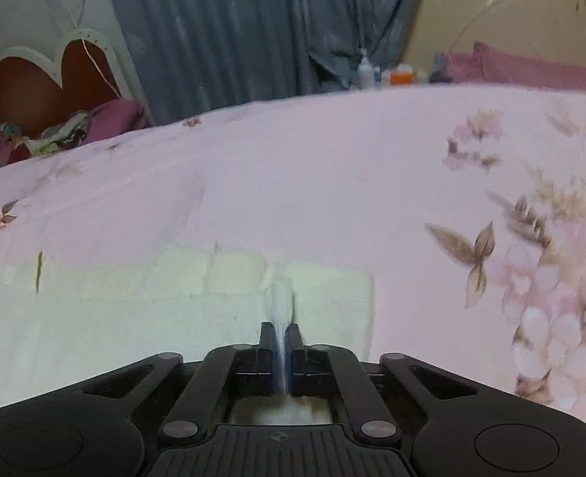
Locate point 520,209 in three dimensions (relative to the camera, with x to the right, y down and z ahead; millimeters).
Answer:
(163, -22, 200)

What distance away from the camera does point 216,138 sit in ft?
1.064

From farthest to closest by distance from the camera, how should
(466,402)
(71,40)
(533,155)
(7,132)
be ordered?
(7,132) → (71,40) → (533,155) → (466,402)

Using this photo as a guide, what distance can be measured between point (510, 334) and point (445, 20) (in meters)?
1.374

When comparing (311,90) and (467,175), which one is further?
(311,90)

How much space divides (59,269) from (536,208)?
1.241 feet

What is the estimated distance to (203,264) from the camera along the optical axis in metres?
0.210

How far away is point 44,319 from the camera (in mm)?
198

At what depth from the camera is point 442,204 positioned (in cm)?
21.9

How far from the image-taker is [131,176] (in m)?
0.307

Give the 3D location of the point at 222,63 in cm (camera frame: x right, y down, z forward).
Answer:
(-28.7, -73.5, 125.7)

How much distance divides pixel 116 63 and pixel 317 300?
1.608 m

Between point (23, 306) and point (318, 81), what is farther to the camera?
point (318, 81)

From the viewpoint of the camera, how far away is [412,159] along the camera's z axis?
0.256m

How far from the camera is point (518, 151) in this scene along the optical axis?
0.243m

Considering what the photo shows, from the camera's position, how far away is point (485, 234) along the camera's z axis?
0.195 m

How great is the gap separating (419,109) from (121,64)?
149.7 centimetres

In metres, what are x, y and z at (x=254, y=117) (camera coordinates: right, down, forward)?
(-0.041, -0.129, 0.342)

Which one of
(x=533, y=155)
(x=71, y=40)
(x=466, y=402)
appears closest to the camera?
(x=466, y=402)

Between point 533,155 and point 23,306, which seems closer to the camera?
point 23,306

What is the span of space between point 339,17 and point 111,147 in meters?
1.127

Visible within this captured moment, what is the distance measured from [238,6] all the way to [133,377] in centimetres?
139.0

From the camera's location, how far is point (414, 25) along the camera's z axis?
107.6 cm
